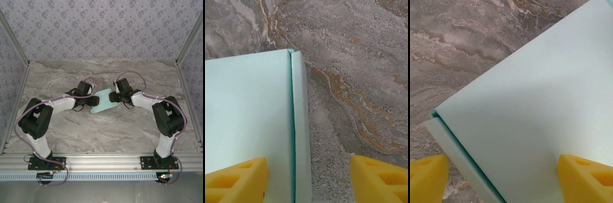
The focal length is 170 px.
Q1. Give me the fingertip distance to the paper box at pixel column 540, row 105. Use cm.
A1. 4.0 cm

